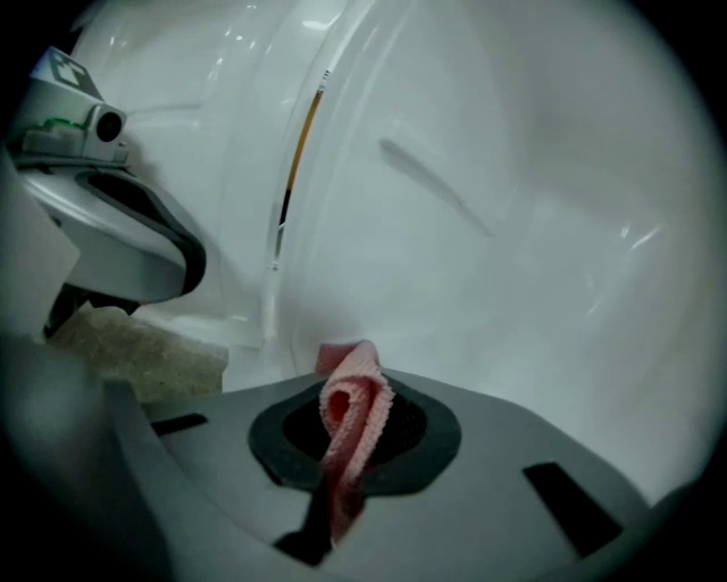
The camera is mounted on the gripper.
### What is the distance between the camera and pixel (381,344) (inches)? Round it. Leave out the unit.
6

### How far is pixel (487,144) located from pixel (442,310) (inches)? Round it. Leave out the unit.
6

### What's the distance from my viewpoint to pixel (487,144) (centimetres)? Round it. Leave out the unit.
8

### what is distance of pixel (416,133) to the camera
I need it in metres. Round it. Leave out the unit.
0.07

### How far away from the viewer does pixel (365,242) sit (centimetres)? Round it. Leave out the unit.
9

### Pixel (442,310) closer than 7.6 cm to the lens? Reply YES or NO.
NO

